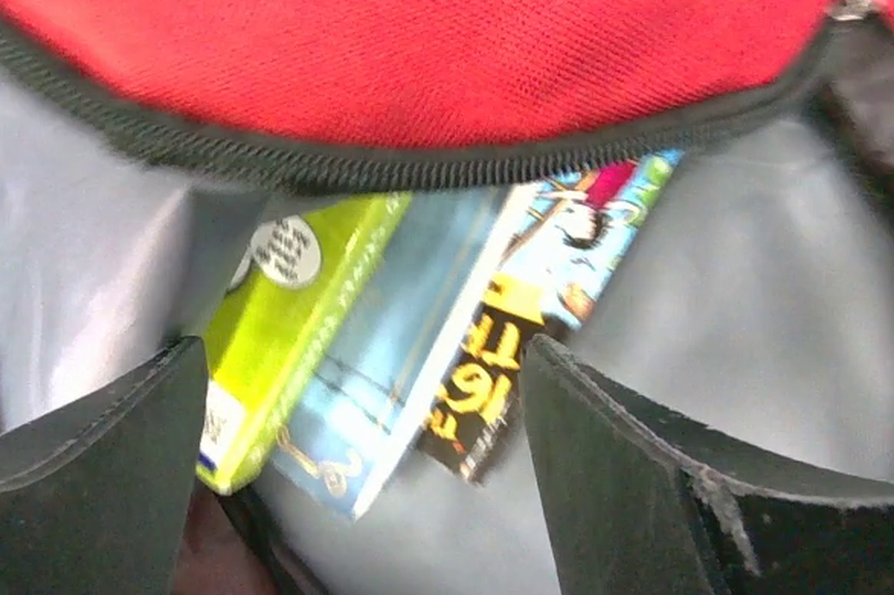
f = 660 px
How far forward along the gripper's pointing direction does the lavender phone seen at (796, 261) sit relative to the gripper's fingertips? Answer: Not in frame.
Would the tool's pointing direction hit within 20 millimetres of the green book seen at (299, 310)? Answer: No.
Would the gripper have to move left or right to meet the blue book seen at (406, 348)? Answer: Right.
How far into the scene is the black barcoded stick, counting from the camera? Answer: Can't see any black barcoded stick.
